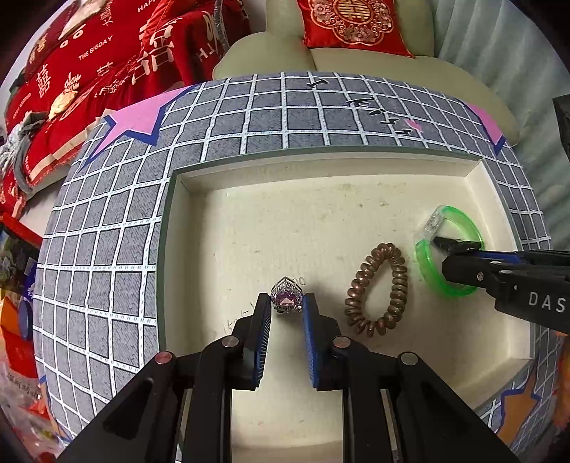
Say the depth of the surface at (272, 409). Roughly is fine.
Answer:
11 centimetres
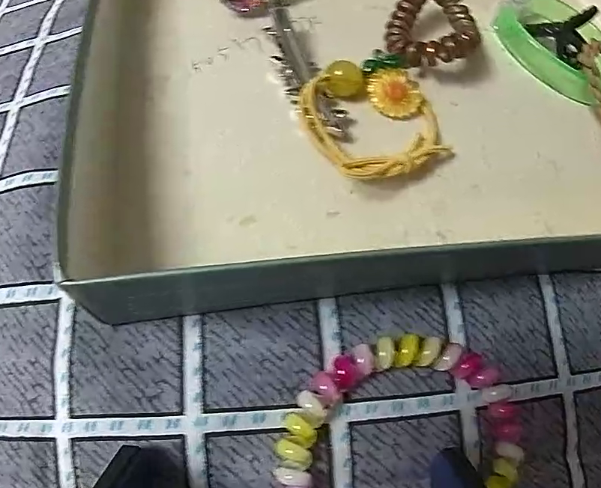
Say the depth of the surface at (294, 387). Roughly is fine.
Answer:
12 centimetres
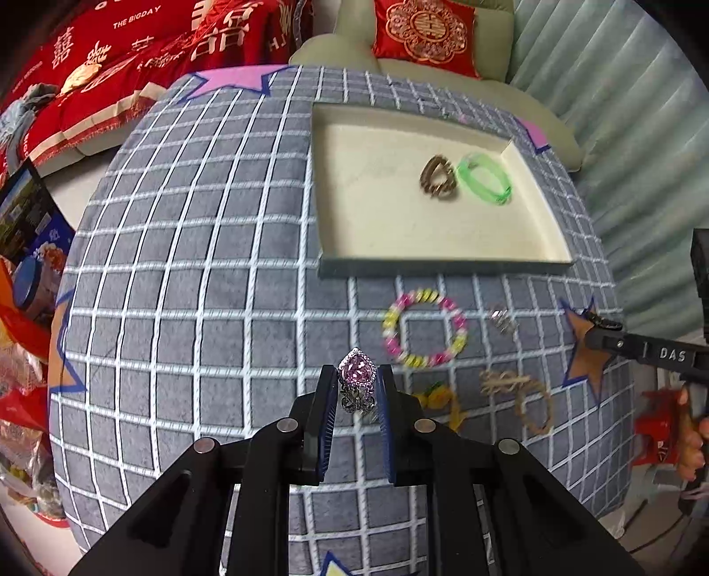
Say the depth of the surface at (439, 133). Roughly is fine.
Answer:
30 centimetres
